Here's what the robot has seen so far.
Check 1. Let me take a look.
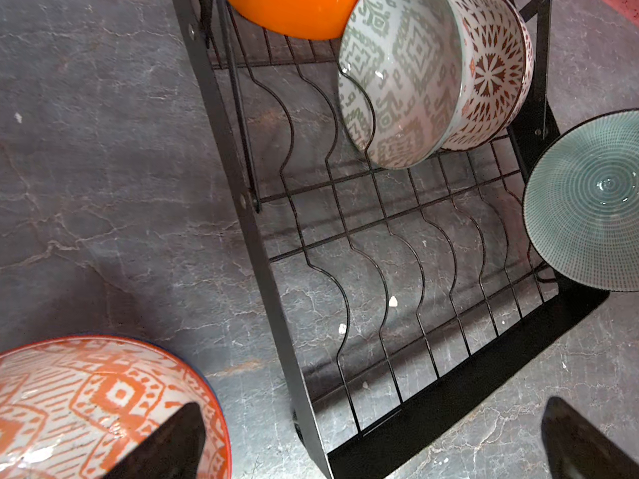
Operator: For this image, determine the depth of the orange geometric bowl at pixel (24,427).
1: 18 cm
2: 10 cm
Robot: 1
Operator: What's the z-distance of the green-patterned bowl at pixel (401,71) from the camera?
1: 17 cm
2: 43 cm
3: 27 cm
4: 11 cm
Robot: 3
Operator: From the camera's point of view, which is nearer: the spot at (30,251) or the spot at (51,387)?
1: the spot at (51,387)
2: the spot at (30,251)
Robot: 1
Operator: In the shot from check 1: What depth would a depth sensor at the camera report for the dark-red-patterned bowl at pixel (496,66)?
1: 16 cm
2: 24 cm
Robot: 2
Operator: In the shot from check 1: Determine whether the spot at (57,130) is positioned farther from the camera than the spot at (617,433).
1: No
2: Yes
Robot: 1
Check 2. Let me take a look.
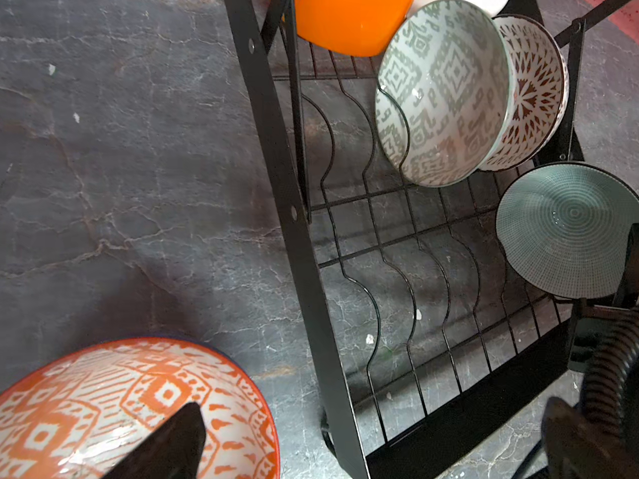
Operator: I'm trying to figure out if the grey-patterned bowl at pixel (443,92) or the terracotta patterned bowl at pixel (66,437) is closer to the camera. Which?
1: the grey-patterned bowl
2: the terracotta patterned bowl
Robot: 2
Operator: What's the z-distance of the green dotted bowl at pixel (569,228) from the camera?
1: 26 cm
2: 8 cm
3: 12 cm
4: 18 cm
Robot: 1
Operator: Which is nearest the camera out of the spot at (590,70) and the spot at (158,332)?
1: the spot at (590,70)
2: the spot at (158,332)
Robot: 2
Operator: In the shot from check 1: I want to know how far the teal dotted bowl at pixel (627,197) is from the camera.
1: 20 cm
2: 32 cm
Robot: 1
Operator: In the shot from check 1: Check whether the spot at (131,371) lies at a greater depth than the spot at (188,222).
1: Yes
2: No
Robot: 2
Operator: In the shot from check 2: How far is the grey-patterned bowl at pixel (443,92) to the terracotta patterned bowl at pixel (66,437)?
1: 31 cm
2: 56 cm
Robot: 1
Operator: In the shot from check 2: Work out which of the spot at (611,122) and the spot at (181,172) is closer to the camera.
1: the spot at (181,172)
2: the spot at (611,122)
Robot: 1
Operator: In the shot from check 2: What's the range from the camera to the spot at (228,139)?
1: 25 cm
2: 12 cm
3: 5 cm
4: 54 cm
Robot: 1
